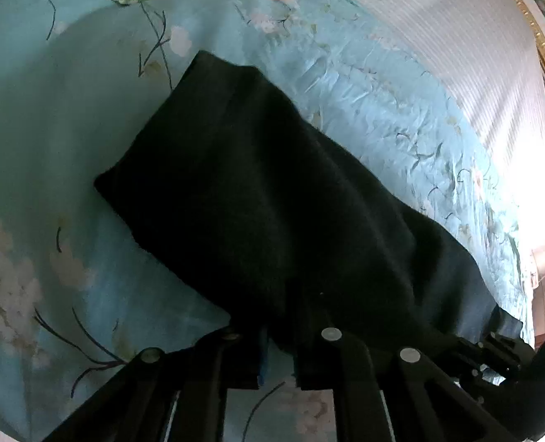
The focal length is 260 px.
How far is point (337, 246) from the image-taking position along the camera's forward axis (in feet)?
0.467

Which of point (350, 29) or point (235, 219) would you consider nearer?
point (235, 219)

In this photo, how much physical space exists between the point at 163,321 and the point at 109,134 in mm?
111

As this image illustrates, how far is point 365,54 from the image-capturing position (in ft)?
1.168

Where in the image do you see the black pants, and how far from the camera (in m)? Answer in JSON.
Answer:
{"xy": [284, 197], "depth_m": 0.144}

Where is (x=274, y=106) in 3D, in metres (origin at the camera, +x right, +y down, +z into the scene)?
(0.001, -0.075, 0.156)

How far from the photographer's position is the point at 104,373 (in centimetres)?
8.9

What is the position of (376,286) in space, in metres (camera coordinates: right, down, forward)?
(0.065, 0.042, 0.148)

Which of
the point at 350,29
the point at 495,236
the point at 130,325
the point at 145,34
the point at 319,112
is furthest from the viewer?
the point at 495,236

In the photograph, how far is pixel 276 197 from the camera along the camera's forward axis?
0.142 metres

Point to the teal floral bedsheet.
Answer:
[36,148]

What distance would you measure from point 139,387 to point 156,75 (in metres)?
0.184

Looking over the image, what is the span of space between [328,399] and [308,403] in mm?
16

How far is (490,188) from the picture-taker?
51.4 cm

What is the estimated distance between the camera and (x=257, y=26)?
23.6 cm

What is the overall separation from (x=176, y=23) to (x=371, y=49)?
0.368 metres

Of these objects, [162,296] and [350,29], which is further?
[350,29]

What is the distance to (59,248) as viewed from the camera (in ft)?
0.309

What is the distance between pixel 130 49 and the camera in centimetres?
13.7
